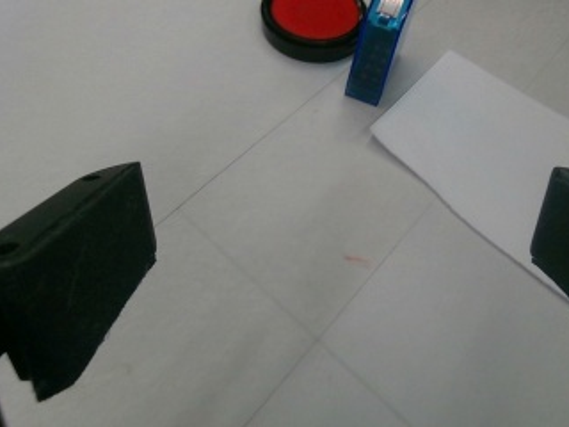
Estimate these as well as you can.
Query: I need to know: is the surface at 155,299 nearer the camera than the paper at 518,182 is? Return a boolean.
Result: true
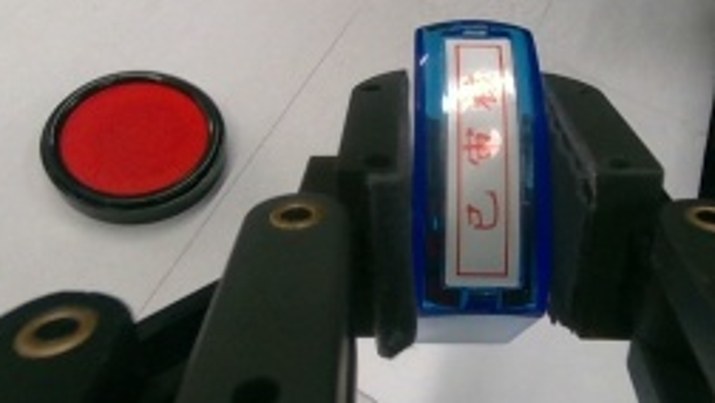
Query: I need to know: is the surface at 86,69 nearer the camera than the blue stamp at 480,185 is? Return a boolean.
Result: false
